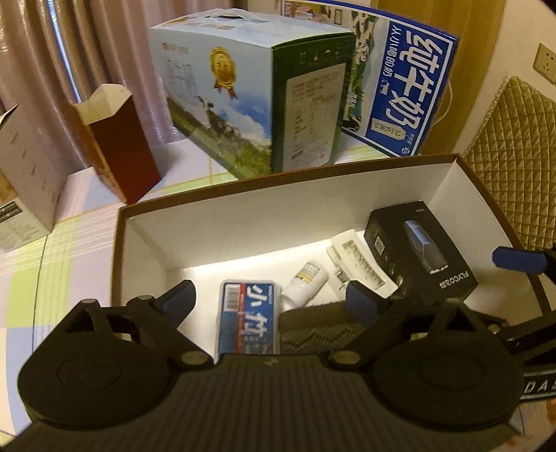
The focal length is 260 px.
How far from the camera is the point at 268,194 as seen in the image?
0.194 metres

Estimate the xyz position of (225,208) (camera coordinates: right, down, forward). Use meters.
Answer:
(-0.036, -0.012, 0.193)

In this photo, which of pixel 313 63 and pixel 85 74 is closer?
pixel 313 63

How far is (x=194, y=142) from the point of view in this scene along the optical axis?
36.6cm

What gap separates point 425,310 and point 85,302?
0.122 metres

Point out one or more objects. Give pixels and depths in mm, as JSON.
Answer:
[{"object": "dark knitted cloth", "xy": [313, 323], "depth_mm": 205}, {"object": "open brown-rimmed white box", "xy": [278, 188], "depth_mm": 192}, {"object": "white plastic tray", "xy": [361, 264], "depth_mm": 233}, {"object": "blue pack", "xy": [248, 320], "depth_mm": 202}, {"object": "open dark red box", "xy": [118, 146], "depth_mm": 234}, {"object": "blue milk carton", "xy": [400, 87], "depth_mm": 277}]

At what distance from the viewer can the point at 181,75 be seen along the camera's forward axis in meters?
0.269

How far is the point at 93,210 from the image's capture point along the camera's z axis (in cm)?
30.0

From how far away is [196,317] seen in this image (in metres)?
0.227

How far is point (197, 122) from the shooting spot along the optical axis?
0.317m

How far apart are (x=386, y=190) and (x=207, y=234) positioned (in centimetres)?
16.8

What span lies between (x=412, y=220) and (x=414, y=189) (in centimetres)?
3.2

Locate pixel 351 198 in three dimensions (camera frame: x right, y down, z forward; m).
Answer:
(0.069, -0.023, 0.224)

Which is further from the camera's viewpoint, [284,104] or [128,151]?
[128,151]

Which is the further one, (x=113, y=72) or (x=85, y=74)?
(x=113, y=72)

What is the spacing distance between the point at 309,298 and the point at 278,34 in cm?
22.9

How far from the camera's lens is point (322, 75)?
208 millimetres

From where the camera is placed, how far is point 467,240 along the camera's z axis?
0.732 ft
